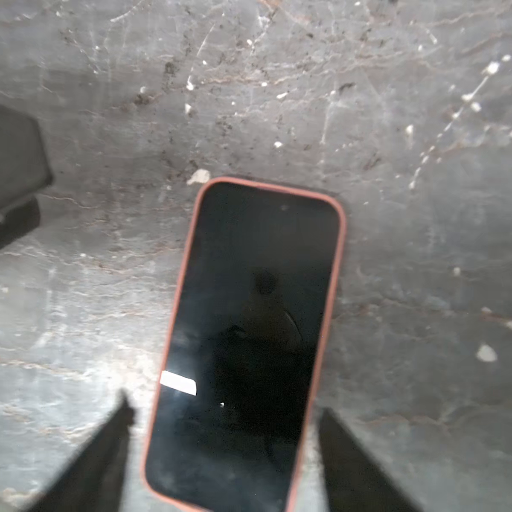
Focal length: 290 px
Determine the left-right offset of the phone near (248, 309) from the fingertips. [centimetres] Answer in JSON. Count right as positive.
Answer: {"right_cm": 1.4}
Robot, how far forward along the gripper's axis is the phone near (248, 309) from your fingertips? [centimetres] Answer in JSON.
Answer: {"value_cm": 5.8}
